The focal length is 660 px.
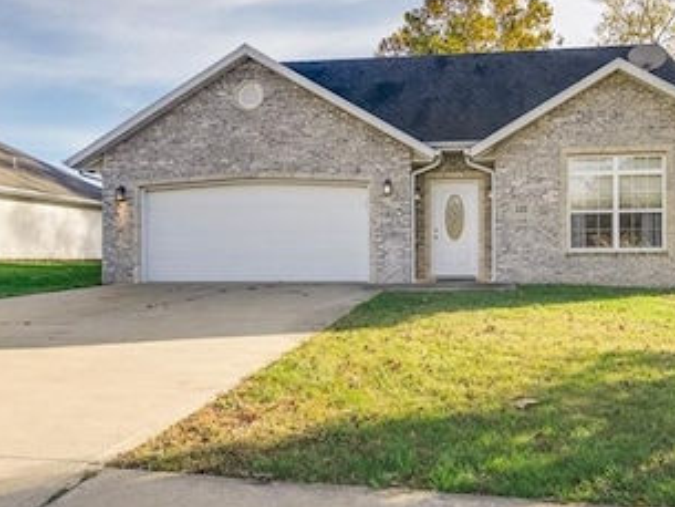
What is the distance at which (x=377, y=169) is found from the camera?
14.7 meters

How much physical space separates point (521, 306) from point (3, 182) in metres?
20.4

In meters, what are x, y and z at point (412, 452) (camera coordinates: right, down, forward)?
(0.46, 1.20, 3.90)

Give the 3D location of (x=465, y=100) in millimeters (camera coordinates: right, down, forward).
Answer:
(3398, -3984, 16984)

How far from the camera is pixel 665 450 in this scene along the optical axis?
3869 millimetres

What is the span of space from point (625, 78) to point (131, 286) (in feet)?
38.1

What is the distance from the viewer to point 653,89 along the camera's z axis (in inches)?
523

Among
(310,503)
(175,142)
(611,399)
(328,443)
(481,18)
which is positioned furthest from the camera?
(481,18)

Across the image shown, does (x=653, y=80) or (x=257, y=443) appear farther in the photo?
(x=653, y=80)

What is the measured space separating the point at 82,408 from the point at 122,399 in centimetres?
33

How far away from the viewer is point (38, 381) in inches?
234

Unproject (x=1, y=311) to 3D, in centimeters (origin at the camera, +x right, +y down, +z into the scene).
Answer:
(-528, 92, 1082)

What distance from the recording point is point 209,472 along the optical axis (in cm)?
376

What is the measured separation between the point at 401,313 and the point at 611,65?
757cm

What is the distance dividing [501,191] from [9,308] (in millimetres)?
9712

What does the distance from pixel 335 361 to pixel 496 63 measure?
14.4m

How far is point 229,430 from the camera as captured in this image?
4458 millimetres

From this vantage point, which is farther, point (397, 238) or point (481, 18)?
point (481, 18)

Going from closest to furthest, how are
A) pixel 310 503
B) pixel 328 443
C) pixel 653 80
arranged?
1. pixel 310 503
2. pixel 328 443
3. pixel 653 80

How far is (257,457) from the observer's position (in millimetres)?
3924

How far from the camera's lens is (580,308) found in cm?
1022

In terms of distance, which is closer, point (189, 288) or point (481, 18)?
point (189, 288)

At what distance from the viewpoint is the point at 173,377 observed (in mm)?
6123
